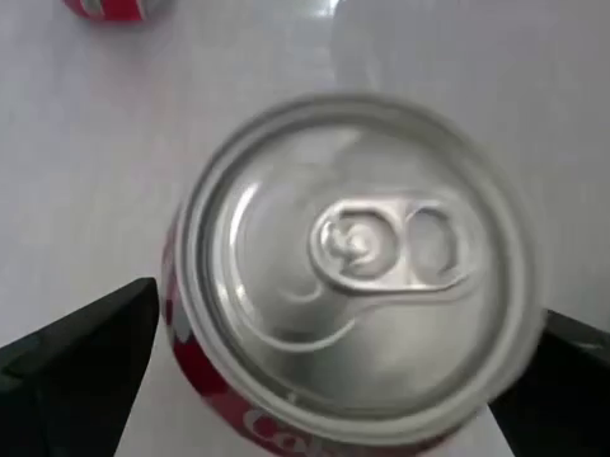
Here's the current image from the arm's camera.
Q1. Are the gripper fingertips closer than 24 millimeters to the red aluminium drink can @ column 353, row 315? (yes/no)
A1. No.

